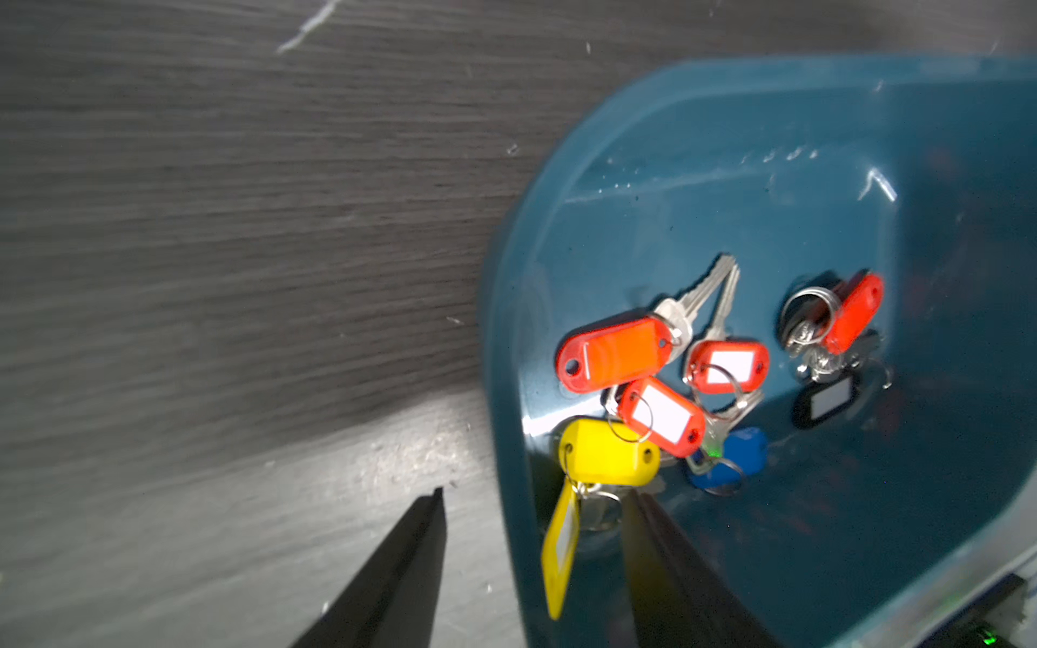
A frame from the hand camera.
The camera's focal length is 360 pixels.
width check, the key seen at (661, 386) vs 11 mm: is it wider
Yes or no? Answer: yes
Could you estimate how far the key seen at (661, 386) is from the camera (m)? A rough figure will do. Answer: 0.14 m
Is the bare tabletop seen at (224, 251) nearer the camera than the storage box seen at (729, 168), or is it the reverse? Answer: the bare tabletop
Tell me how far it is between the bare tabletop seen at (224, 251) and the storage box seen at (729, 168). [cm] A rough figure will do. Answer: 17 cm
